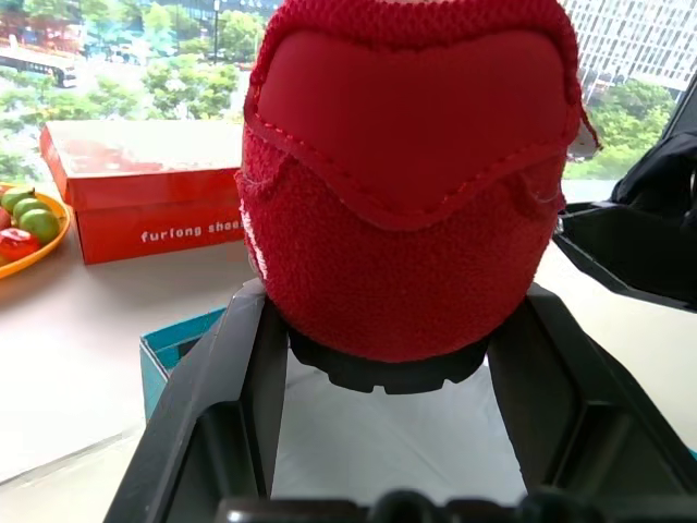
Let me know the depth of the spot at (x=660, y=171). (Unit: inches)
Roughly 6.2 in from the viewpoint.
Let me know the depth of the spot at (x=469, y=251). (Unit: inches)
Roughly 2.5 in from the viewpoint.
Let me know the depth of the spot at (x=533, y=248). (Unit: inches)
Roughly 2.6 in from the viewpoint.
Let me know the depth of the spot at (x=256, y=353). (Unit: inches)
Roughly 2.6 in from the viewpoint.
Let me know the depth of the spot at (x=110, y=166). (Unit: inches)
Roughly 14.6 in from the viewpoint.
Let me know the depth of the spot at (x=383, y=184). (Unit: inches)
Roughly 2.3 in from the viewpoint.
